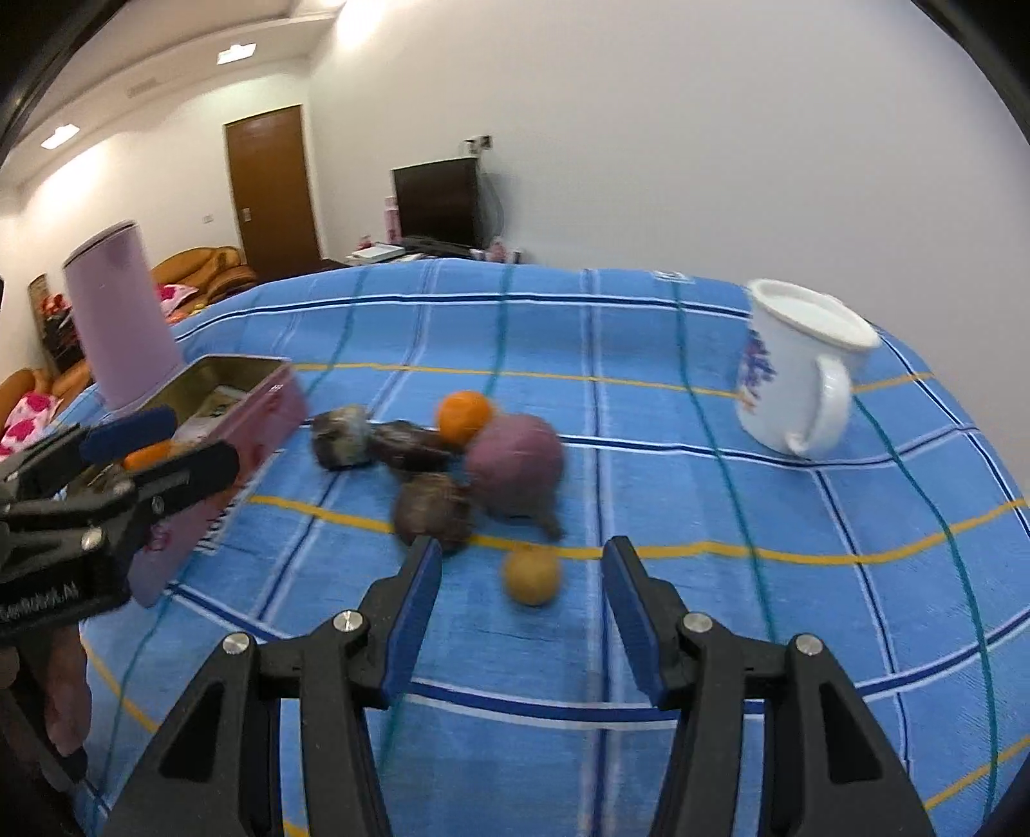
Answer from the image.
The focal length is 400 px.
### Tell me the width of the small yellow fruit in the real world.
Options: 17.7 centimetres | 4.6 centimetres | 2.4 centimetres | 9.1 centimetres
2.4 centimetres

### Say which is nearer to the lens: the white mug or the small yellow fruit.
Options: the small yellow fruit | the white mug
the small yellow fruit

